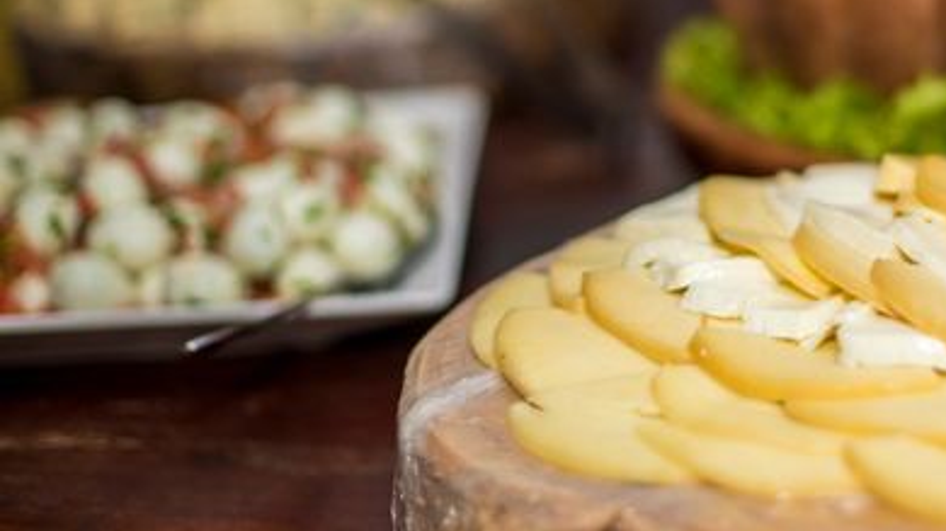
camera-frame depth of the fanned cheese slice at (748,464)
0.648 m
